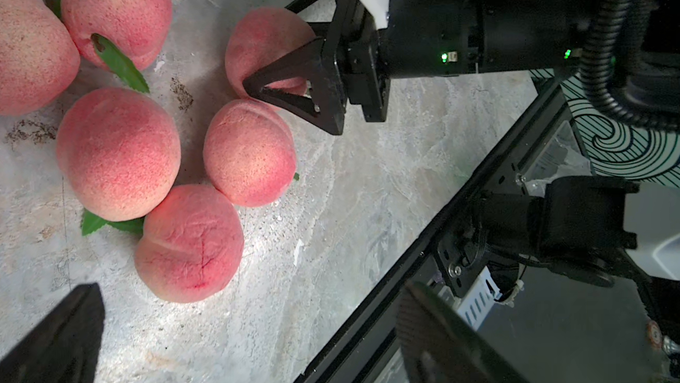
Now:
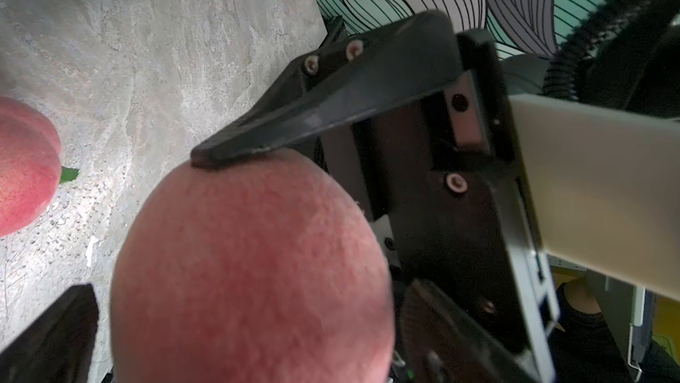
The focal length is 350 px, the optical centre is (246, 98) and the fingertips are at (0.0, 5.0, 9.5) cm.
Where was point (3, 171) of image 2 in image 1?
[267, 151]
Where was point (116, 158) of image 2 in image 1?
[322, 177]
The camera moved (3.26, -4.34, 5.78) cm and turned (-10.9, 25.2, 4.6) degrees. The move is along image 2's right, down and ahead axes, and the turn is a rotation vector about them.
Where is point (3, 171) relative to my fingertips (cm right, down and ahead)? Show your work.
Match in image 1: (267, 151)
Lens distortion: small
With the camera's turn undone = (267, 151) rotated by (10.9, -25.2, -4.6) degrees = (108, 89)
Shift in x = 108 − 3 = 105 px
Pixels from centre = 108 − 246 = -138 px
Depth = (focal length × move right − pixels from centre × move ahead) ÷ shift = (350 × 3.26 − (-138) × 5.78) ÷ 105 = (1141 − (-797.64)) ÷ 105 = 1938.64 ÷ 105 = 18.5 cm
Right of the camera ≈ -12.9 cm
Down from the camera ≈ 3.6 cm
From the fingertips = (right, down, depth) − fingertips = (-12.9, 3.6, 18.5) − (0.0, 5.0, 9.5) = (-12.9, -1.4, 9.0) cm
Between the fingers? no
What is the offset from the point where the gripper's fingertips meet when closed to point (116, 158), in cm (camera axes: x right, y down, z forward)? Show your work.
Match in image 1: (322, 177)
Lens distortion: small
With the camera's turn undone = (322, 177) rotated by (10.9, -25.2, -4.6) degrees = (169, 108)
Shift in x = 169 − 116 = 53 px
Pixels from centre = 169 − 246 = -77 px
Depth = (focal length × move right − pixels from centre × move ahead) ÷ shift = (350 × 3.26 − (-77) × 5.78) ÷ 53 = (1141 − (-445.06)) ÷ 53 = 1586.06 ÷ 53 = 29.9 cm
Right of the camera ≈ -11.1 cm
Down from the camera ≈ 4.7 cm
From the fingertips = (right, down, depth) − fingertips = (-11.1, 4.7, 29.9) − (0.0, 5.0, 9.5) = (-11.1, -0.3, 20.4) cm
Between the fingers? no
